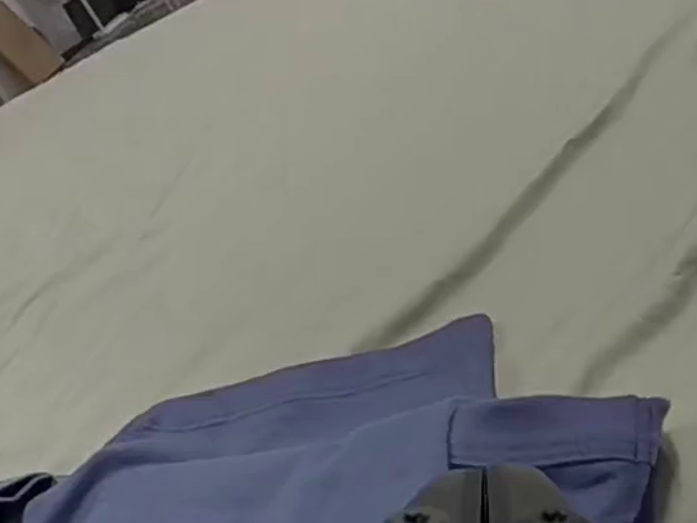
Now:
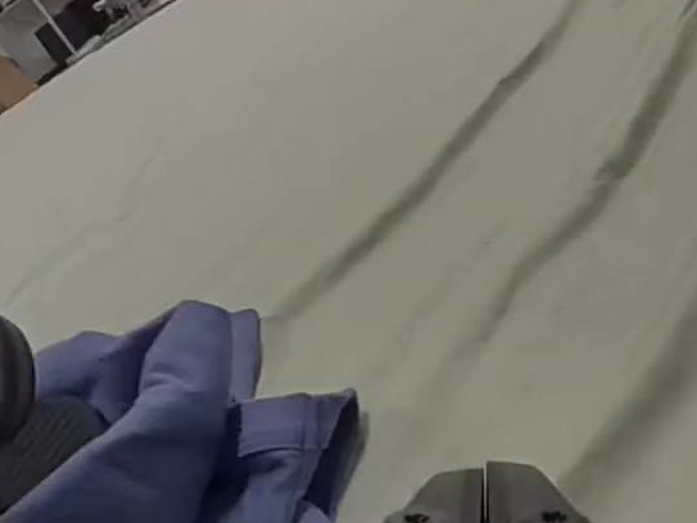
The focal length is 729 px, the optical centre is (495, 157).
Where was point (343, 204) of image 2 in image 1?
[393, 262]
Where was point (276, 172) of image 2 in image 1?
[318, 212]
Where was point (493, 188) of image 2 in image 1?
[562, 267]
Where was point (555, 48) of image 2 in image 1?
[627, 110]
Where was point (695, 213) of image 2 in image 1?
out of view
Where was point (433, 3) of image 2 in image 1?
[490, 37]
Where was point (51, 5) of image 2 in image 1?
out of view
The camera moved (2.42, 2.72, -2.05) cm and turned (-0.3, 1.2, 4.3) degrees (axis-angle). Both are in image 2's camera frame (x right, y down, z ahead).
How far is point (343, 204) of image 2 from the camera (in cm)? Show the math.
In image 1: (393, 262)
Lens distortion: small
With the camera's turn undone = (393, 262) rotated by (0.3, -1.2, -4.3) degrees = (386, 266)
Parallax in y = 266 - 204 = 62 px
Pixels from centre = 266 - 157 = 109 px
Depth = (focal length * move down - pixels from centre * move ahead) / parallax = (729 * 2.72 - 109 * (-2.05)) / 62 = (1982.88 - (-223.45)) / 62 = 2206.33 / 62 = 35.6 cm
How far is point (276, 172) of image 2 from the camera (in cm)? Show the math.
In image 1: (318, 212)
Lens distortion: small
With the camera's turn undone = (318, 212) rotated by (0.3, -1.2, -4.3) degrees = (306, 222)
Parallax in y = 222 - 172 = 50 px
Pixels from centre = 222 - 157 = 65 px
Depth = (focal length * move down - pixels from centre * move ahead) / parallax = (729 * 2.72 - 65 * (-2.05)) / 50 = (1982.88 - (-133.25)) / 50 = 2116.13 / 50 = 42.3 cm
